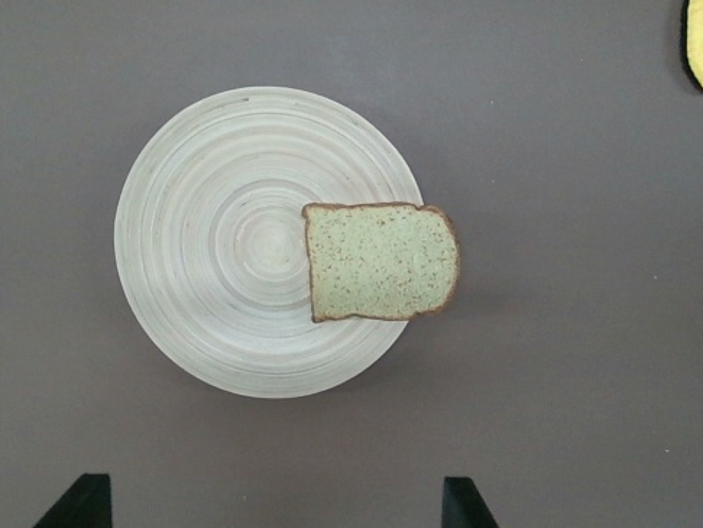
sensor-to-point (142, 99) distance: 0.54 metres.
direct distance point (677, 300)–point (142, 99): 0.57 metres.
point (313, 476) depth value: 0.61 metres.
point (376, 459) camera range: 0.61 metres.
